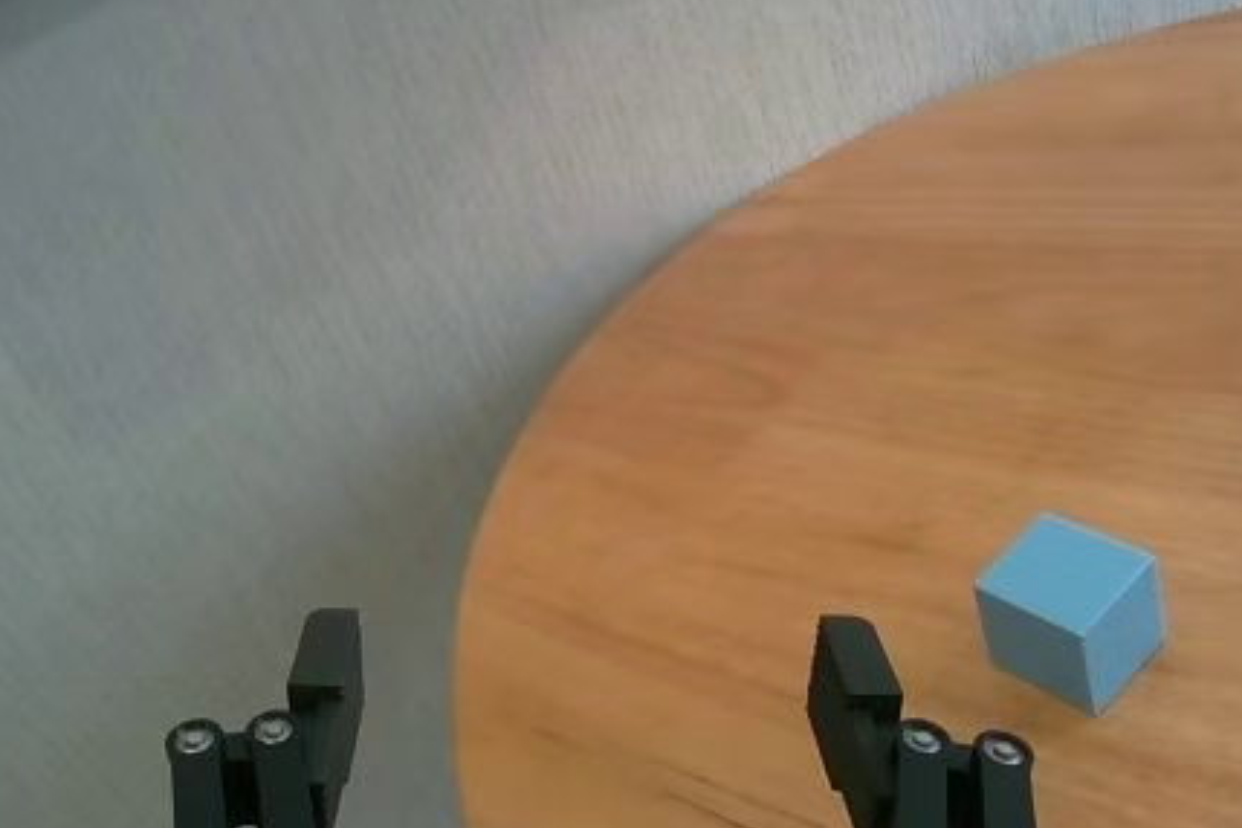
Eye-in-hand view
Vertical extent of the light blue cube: 31 millimeters
